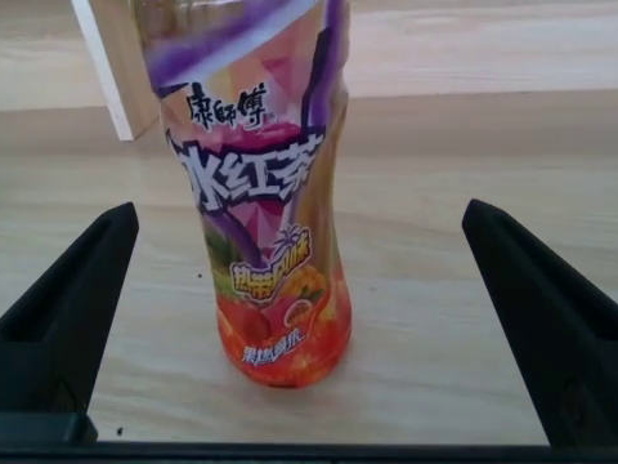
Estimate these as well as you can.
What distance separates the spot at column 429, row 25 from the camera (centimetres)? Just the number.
39.5
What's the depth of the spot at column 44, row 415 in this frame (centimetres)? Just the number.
5.8
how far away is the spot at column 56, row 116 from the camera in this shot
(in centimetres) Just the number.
49.9
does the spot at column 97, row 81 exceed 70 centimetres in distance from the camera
no
